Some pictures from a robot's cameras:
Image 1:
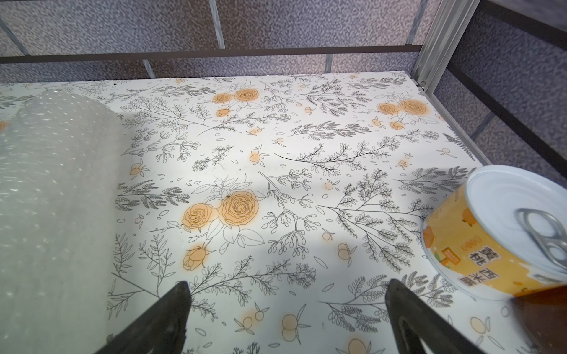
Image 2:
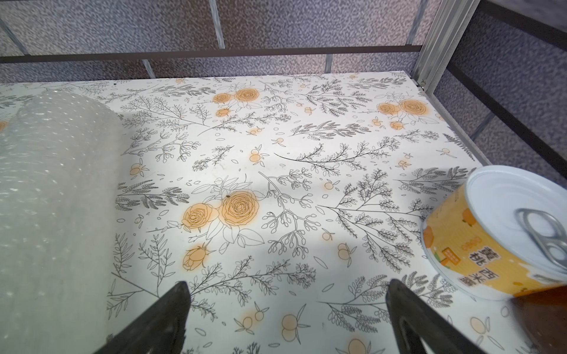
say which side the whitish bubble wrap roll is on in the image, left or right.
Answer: left
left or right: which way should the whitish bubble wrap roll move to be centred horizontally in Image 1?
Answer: right
